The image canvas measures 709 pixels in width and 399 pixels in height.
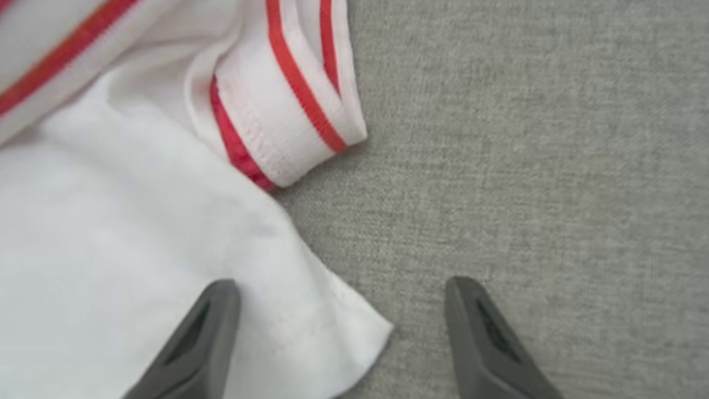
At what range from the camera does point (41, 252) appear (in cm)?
10.8

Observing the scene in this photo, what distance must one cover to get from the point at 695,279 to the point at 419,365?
0.171ft

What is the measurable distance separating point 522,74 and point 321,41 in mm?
50

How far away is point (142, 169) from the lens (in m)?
0.107

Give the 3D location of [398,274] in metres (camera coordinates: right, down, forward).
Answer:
(0.009, 0.016, 0.106)

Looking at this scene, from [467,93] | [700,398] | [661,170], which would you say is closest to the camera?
[700,398]

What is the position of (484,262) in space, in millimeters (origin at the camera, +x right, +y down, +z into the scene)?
(26, 13, 103)

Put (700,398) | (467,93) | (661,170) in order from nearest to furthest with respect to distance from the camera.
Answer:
1. (700,398)
2. (661,170)
3. (467,93)

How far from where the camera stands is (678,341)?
0.289ft

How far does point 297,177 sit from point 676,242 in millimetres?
78

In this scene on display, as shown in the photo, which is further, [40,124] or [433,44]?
[433,44]

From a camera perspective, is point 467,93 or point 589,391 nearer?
point 589,391

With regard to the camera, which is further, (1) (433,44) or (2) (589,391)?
(1) (433,44)

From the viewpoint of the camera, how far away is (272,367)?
98mm

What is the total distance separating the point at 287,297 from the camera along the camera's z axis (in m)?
0.100

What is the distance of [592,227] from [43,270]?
115 millimetres

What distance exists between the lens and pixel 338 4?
0.140 m

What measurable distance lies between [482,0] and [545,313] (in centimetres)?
8.4

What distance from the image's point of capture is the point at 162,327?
0.102 m

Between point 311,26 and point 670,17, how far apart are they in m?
0.084

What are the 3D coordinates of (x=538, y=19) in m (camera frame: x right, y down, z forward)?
(0.045, -0.044, 0.130)

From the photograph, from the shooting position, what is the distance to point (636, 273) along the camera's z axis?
0.312 feet

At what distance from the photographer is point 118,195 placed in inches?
4.29
